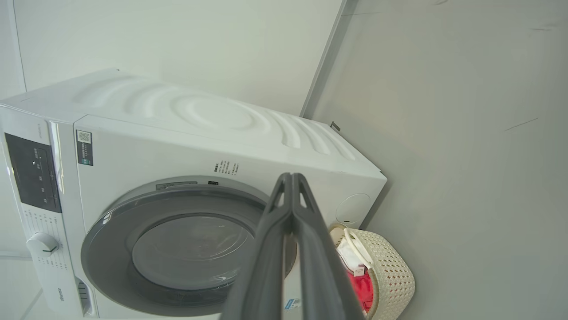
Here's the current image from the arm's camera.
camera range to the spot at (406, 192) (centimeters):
53
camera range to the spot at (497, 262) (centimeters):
33
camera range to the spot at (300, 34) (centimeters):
85
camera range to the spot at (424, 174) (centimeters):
50
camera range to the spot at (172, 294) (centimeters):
60
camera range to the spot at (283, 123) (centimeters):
67
